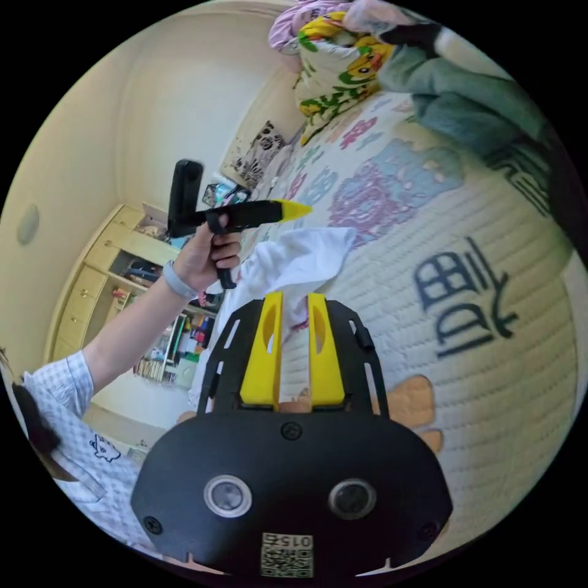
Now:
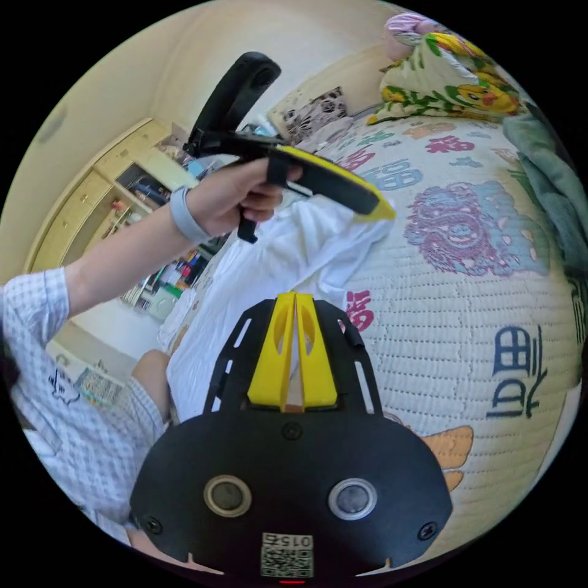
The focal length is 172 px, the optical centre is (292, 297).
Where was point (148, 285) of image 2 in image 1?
[169, 358]
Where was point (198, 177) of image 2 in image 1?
[181, 247]
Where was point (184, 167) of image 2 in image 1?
[166, 242]
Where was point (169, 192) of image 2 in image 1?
[161, 268]
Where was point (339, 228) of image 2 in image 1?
[286, 254]
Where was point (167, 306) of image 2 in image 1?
[191, 373]
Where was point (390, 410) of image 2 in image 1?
hidden
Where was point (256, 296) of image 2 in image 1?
hidden
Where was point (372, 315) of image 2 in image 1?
hidden
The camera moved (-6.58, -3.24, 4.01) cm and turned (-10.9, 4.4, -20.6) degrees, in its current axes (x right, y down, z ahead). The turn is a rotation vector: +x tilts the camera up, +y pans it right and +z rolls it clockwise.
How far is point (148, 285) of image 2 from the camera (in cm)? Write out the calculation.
In image 1: (169, 358)
Lens distortion: too large to triangulate
Estimated depth ~ 186.4 cm
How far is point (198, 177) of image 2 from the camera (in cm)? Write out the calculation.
In image 1: (181, 247)
Lens distortion: too large to triangulate
Estimated depth ~ 218.0 cm
